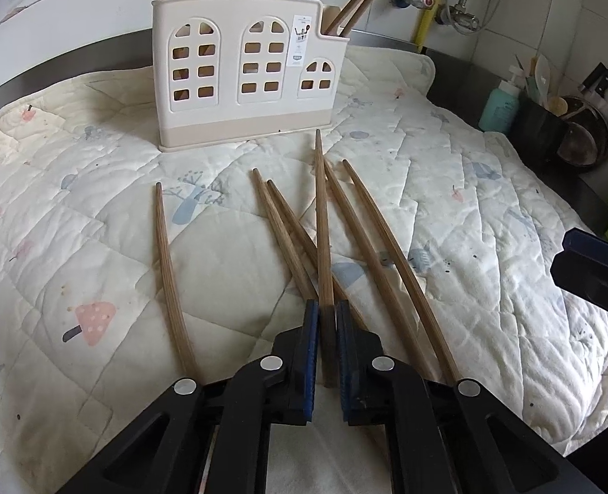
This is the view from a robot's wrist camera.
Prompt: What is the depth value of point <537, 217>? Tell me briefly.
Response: 23.0 centimetres, roughly.

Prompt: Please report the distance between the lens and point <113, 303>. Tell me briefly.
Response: Roughly 12.3 centimetres from the viewpoint.

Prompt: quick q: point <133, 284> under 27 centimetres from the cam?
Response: Yes

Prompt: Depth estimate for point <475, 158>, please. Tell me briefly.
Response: Looks like 29.8 centimetres.

